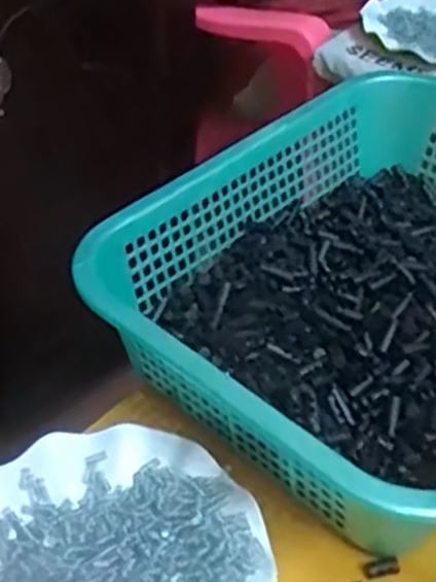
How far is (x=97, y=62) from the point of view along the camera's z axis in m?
0.817

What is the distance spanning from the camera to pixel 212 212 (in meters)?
0.617

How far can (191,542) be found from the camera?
469 mm

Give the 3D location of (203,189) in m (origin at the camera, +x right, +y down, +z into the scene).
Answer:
(-0.011, -0.074, 0.600)

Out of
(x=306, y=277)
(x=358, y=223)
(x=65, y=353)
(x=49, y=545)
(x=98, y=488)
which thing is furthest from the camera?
(x=65, y=353)

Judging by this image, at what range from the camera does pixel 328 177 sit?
27.84 inches

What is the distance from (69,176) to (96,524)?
0.470m

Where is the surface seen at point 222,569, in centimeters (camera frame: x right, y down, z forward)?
(0.2, 15.1, 45.8)

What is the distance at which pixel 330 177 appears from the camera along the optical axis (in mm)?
709

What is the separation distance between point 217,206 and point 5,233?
0.334 m

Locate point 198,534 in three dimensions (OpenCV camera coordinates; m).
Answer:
(-0.011, 0.137, 0.475)

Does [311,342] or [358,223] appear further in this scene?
[358,223]

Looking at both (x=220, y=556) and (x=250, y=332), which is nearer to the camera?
(x=220, y=556)

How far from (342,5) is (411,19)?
149 mm

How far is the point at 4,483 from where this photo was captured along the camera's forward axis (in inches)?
19.45

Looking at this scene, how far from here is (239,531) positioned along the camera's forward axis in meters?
0.475

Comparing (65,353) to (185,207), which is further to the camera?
(65,353)

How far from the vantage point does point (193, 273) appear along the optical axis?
2.045 feet

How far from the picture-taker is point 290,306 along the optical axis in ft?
1.837

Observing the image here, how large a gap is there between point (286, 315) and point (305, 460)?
0.124m

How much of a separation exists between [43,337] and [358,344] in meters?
0.494

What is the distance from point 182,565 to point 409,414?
0.163 metres

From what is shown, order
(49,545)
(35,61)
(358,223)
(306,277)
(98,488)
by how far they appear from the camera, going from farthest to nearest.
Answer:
(35,61) → (358,223) → (306,277) → (98,488) → (49,545)
